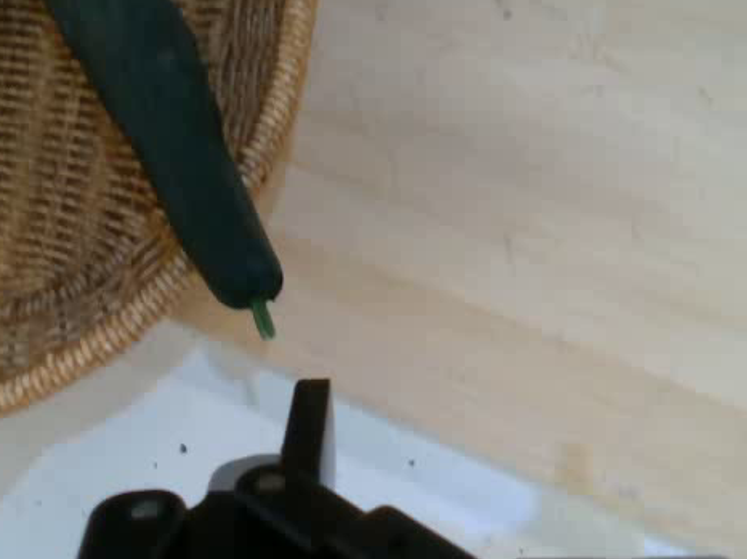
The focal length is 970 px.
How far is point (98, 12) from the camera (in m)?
0.285
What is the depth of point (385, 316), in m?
0.349
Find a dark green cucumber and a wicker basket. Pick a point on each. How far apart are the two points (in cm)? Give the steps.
Dark green cucumber: pixel (140, 63), depth ≈ 27.4 cm
Wicker basket: pixel (26, 367), depth ≈ 29.7 cm
Gap across the image ≈ 9.7 cm
Depth gap = 29.7 - 27.4 = 2.3 cm
Distance = sqrt(gap across the image^2 + depth gap^2) = sqrt(9.7^2 + 2.3^2) = 10.0 cm
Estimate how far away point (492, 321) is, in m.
0.343
